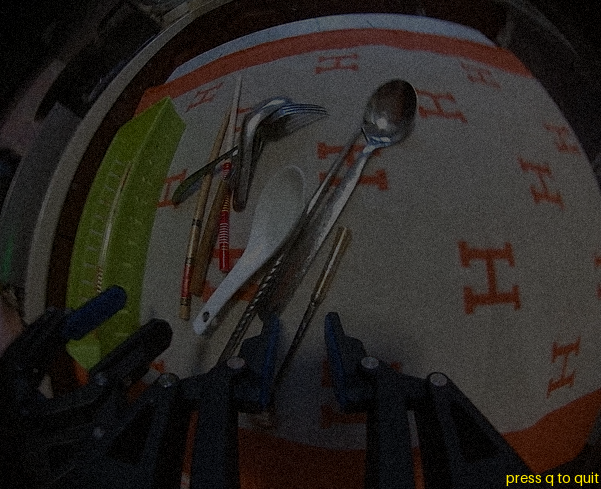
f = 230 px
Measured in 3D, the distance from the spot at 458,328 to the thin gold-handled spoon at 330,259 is 8.8 cm.
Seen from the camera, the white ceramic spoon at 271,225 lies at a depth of 14.6 cm.
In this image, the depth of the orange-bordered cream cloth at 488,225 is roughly 11.3 cm.
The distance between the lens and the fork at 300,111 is 16.3 cm.
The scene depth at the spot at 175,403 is 5.7 cm.
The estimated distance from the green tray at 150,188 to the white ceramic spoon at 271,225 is 14.2 cm.
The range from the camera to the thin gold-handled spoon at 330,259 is 13.3 cm.
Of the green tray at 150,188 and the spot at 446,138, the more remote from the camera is the green tray at 150,188.
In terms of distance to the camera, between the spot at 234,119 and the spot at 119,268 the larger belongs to the spot at 234,119.
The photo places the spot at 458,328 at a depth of 10.6 cm.
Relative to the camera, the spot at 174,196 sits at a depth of 18.2 cm.
